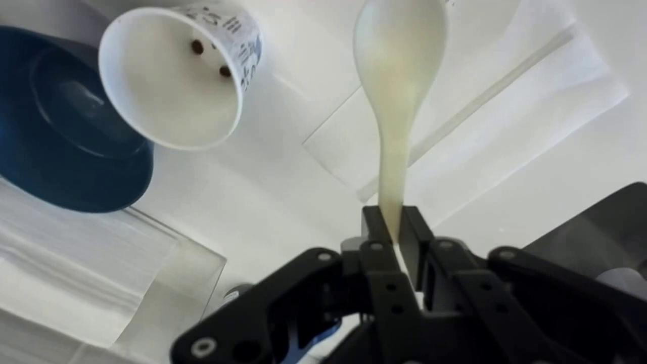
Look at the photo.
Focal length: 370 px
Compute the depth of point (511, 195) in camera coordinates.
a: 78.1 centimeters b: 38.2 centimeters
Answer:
b
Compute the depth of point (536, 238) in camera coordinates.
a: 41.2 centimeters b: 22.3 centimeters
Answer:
a
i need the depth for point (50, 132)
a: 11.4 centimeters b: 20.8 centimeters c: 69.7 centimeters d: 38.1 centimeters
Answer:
d
